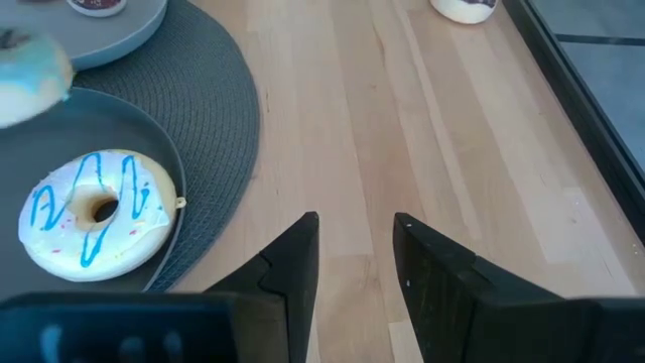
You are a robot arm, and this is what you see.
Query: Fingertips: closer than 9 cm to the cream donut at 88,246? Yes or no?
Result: No.
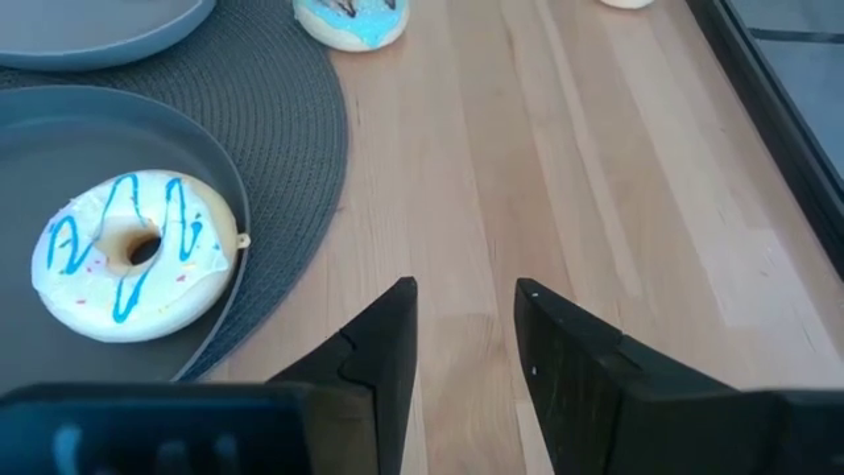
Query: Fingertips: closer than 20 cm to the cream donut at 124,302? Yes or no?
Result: Yes.
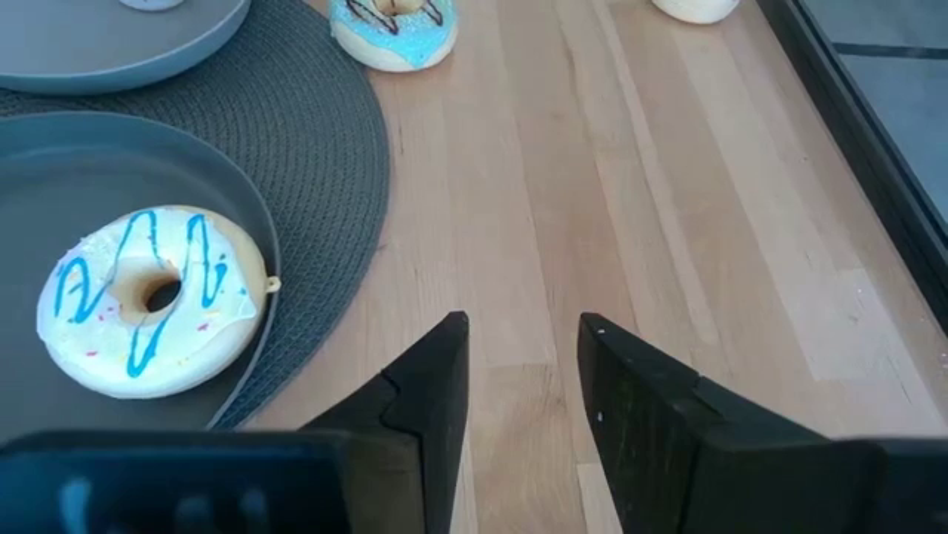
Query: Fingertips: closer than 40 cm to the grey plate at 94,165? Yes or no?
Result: Yes.
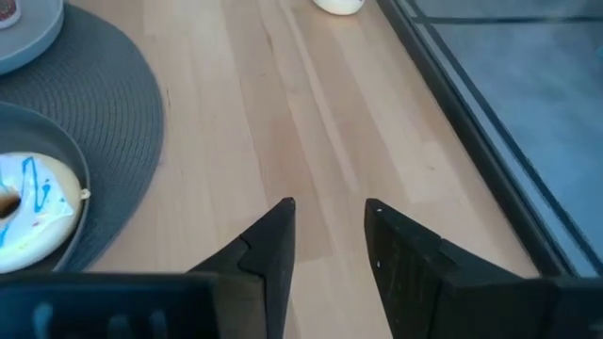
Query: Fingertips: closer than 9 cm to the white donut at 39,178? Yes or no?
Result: No.
